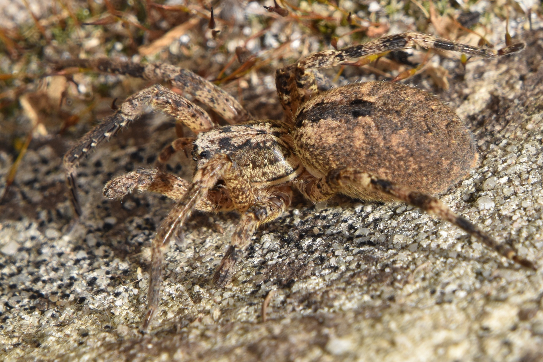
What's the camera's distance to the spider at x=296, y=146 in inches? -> The depth is 1.3 in.
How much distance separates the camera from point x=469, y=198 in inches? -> Around 1.1 in.
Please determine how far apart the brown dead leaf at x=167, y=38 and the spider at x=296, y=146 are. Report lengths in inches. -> Just about 0.6 in.
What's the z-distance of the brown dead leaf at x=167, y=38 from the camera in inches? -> It's roughly 1.6 in from the lens.
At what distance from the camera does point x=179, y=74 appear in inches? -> I'd say 1.4 in.
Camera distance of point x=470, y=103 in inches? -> Its depth is about 1.3 in.
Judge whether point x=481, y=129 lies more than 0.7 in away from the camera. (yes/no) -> Yes
